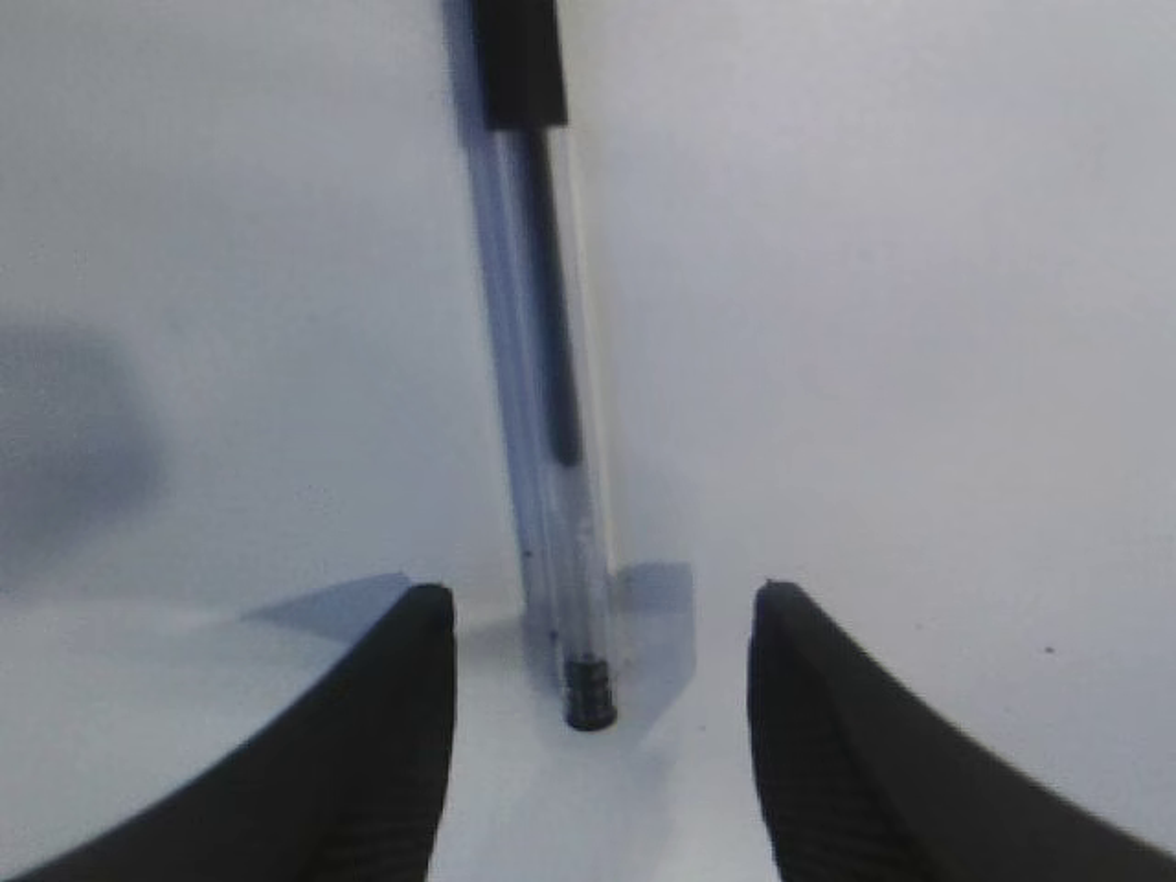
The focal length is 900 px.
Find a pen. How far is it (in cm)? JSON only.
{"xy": [517, 32], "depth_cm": 10.6}
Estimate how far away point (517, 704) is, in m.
0.134
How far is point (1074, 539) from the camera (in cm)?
14.8
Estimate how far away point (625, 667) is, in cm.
13.7
